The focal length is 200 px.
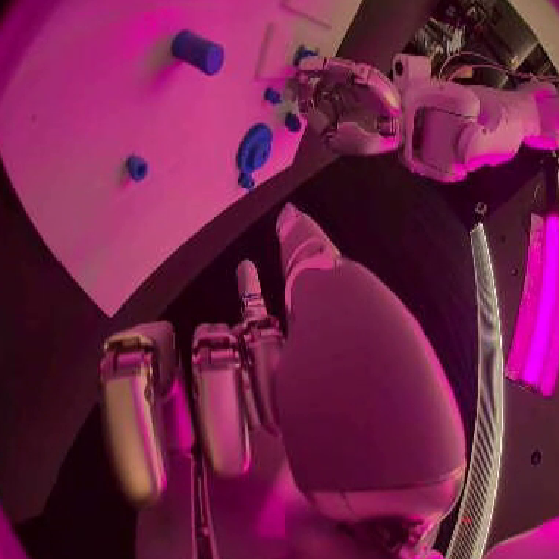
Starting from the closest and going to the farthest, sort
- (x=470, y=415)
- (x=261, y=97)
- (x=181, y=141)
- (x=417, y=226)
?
(x=181, y=141) < (x=261, y=97) < (x=470, y=415) < (x=417, y=226)

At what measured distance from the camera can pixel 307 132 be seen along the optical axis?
0.37 m

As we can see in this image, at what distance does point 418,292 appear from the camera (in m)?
1.02

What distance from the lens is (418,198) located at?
1457 millimetres

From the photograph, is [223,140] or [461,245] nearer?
[223,140]

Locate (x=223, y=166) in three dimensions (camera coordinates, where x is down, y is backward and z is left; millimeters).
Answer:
(-117, -238, 73)

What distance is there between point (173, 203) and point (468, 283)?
2.04 m

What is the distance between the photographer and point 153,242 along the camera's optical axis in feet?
0.67

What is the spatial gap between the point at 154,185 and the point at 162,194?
0.61 inches

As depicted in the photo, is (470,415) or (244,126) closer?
(244,126)

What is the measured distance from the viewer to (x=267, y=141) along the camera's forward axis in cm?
25.5

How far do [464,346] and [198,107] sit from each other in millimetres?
1638

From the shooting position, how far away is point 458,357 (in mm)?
902

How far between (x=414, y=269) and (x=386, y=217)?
0.34 metres

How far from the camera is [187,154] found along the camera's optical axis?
0.17 metres

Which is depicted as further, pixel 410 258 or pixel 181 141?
pixel 410 258

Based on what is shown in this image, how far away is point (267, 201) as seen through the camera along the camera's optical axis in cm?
45.4

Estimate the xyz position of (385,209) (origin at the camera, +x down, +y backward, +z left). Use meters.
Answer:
(-0.414, -1.234, -0.729)

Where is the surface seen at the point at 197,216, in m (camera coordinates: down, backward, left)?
(-0.070, -0.255, 0.112)

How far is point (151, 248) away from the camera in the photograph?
208 mm

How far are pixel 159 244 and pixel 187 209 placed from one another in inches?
1.88

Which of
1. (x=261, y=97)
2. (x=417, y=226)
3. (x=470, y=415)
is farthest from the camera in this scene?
(x=417, y=226)

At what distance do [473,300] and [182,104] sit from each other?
6.606 ft
